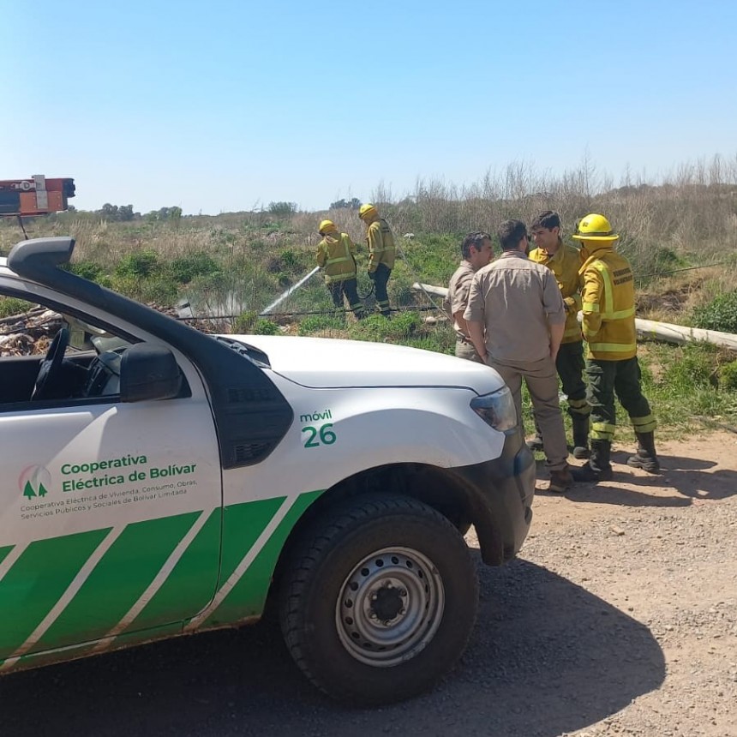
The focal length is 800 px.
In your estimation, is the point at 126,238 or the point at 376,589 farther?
the point at 126,238

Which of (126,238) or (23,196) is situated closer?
(23,196)

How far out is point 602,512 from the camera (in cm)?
548

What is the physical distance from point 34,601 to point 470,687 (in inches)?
70.6

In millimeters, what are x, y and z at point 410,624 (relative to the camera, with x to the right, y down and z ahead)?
(167, 1029, 3229)

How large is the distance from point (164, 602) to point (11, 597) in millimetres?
510

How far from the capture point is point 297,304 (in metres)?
14.1

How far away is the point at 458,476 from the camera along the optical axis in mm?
3309

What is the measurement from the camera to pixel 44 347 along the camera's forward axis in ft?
32.9

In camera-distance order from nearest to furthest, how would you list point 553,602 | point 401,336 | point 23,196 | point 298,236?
point 553,602, point 401,336, point 23,196, point 298,236

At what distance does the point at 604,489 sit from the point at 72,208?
11.8 m

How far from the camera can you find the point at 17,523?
2.58 m

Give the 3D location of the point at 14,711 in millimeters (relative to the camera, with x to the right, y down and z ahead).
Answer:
(-1420, 1379, 3225)

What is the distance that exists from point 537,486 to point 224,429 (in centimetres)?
371

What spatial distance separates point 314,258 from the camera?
777 inches

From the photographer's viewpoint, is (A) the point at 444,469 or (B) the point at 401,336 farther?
(B) the point at 401,336

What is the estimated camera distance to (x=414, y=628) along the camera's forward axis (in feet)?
10.6

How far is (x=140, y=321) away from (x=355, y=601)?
1.34 m

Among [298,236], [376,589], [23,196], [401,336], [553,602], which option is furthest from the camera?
[298,236]

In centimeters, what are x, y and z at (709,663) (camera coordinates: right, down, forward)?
(151, 131, 356)

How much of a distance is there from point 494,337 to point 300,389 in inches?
118

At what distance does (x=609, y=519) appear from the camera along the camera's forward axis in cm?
534

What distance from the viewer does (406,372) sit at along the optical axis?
338 centimetres
